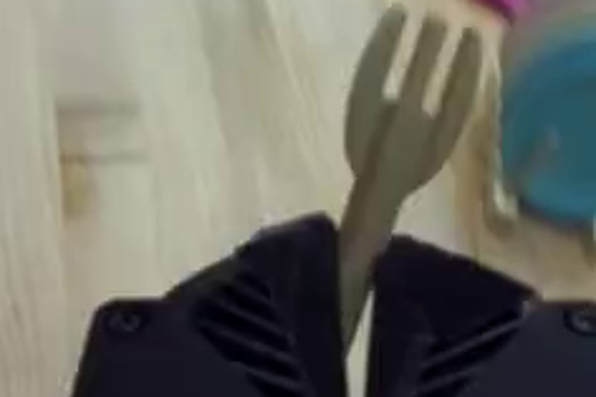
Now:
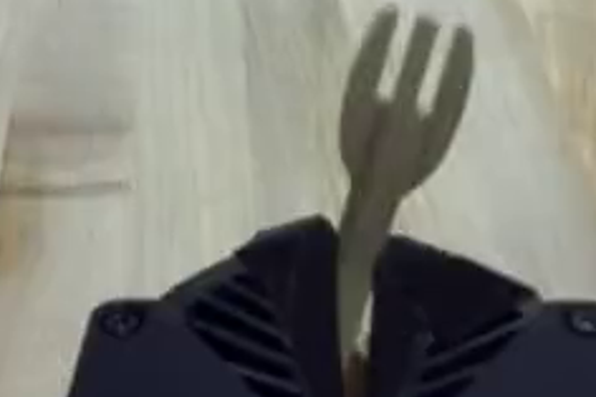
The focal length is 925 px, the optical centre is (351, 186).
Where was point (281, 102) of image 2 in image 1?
[236, 91]
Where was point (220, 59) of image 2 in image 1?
[190, 56]
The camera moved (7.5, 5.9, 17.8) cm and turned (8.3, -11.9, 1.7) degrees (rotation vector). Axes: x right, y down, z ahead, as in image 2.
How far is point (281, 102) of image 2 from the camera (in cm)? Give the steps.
In image 1: (236, 91)
Lens distortion: small
Without the rotation = (236, 91) rotated by (-8.3, 11.9, -1.7) degrees = (429, 227)
Shift in x = 429 − 281 = 148 px
Pixels from centre = 429 − 351 = 78 px
Depth = (focal length × move right − pixels from centre × move ahead) ÷ shift = (925 × 7.5 − 78 × 17.8) ÷ 148 = (6937.5 − 1388.4) ÷ 148 = 5549.1 ÷ 148 = 37.5 cm
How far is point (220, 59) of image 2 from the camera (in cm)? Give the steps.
In image 1: (190, 56)
Lens distortion: small
Without the rotation = (190, 56) rotated by (-8.3, 11.9, -1.7) degrees = (383, 194)
Shift in x = 383 − 220 = 163 px
Pixels from centre = 383 − 351 = 32 px
Depth = (focal length × move right − pixels from centre × move ahead) ÷ shift = (925 × 7.5 − 32 × 17.8) ÷ 163 = (6937.5 − 569.6) ÷ 163 = 6367.9 ÷ 163 = 39.1 cm
